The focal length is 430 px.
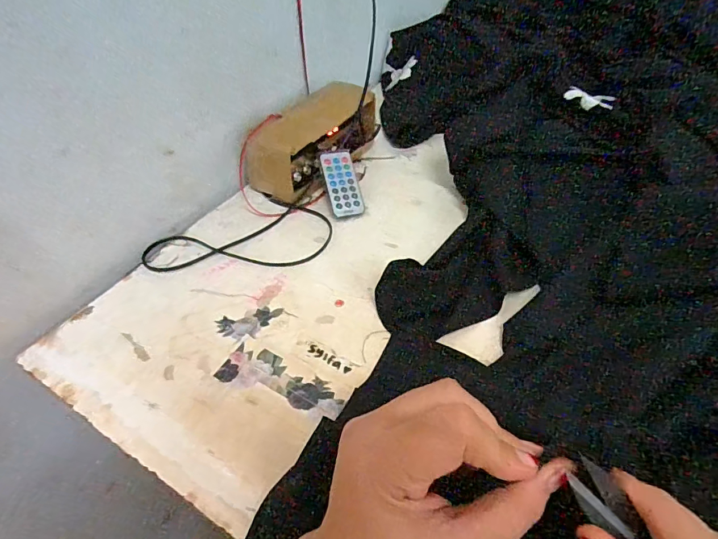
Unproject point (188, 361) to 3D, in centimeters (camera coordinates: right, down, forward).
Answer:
(-15.3, 8.2, 39.0)

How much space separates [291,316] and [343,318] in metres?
0.051

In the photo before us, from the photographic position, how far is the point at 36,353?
1.268 feet

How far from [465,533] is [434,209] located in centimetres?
39.6

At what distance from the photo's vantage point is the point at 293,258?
477 millimetres

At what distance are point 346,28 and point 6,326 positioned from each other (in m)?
0.537

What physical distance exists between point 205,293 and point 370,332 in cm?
16.9

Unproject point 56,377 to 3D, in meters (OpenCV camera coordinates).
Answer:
(-0.262, 0.093, 0.375)

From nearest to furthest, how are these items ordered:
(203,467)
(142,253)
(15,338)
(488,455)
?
(488,455), (203,467), (15,338), (142,253)

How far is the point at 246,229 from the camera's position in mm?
501

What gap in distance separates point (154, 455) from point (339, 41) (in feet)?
1.828

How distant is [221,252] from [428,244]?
22.8 centimetres

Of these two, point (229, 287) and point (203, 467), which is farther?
point (229, 287)

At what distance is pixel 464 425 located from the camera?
158mm

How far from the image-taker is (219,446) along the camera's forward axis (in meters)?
0.340

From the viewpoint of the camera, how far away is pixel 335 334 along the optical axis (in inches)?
16.12

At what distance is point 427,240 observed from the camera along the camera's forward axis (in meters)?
0.488

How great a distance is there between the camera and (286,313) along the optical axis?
1.393ft

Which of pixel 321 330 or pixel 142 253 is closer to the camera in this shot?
pixel 321 330

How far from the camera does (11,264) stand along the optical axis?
14.85 inches

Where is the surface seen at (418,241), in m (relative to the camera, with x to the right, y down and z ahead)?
(0.067, -0.031, 0.488)

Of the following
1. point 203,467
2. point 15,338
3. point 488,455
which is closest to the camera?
point 488,455

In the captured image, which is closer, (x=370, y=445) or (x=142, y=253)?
(x=370, y=445)
